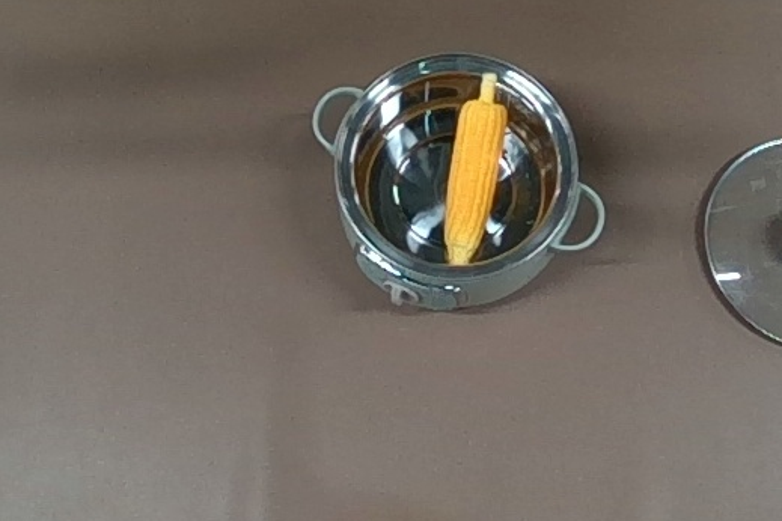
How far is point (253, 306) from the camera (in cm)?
106.3
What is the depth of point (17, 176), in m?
1.122
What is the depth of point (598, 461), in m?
1.001
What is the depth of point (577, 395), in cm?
102.5
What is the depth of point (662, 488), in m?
0.993
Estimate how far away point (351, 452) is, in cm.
101.0
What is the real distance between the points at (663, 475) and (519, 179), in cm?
33.0
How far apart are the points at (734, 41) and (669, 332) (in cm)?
35.5
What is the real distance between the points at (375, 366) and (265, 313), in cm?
13.0
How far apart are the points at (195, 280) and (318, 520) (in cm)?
28.2
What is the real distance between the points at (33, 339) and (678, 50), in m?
0.787
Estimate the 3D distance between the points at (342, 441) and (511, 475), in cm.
17.4
